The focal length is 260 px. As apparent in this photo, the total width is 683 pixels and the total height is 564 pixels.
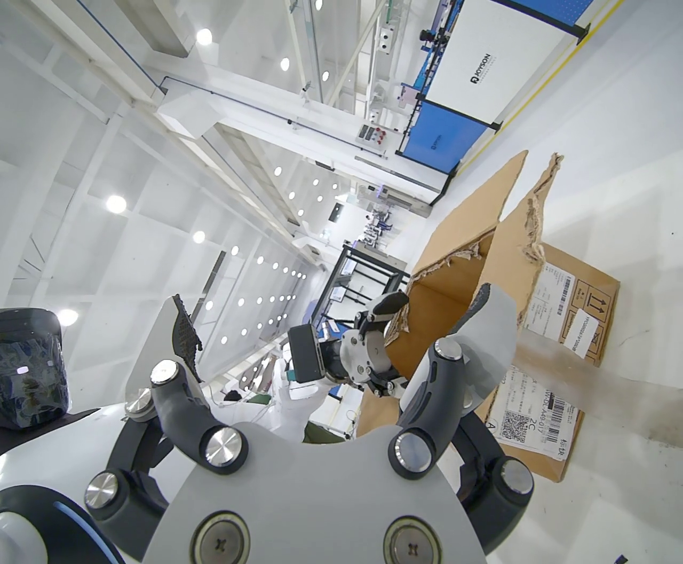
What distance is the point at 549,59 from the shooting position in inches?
83.47

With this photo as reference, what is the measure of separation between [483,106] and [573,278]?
3.869 metres

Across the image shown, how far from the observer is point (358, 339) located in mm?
357

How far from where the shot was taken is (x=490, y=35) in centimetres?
222.2

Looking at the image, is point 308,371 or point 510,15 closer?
point 308,371

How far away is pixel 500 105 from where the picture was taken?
2.889 m

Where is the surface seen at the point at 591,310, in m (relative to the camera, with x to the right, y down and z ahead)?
(0.284, 0.038, 0.251)

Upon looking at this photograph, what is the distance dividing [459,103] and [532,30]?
1199 mm

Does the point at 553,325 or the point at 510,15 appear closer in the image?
the point at 553,325

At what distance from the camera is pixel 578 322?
0.819 ft

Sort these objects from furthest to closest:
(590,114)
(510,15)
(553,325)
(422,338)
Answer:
(510,15) > (590,114) > (422,338) > (553,325)

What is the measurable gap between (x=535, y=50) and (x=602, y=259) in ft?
10.538

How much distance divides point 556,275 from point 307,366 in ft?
0.974

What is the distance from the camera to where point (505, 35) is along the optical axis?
215.1 centimetres

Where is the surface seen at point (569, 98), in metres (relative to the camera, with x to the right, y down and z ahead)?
(1.733, -1.260, 1.613)

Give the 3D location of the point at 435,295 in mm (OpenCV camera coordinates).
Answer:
(235, 46, 554)

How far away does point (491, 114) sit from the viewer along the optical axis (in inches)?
120.81

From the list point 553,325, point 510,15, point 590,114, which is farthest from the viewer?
point 510,15

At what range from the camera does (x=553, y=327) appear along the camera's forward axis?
0.828 feet

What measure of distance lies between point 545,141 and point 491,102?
5.359 ft

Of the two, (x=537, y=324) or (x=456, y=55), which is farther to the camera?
(x=456, y=55)

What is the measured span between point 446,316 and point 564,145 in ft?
6.065

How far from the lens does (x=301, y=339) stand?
0.318m
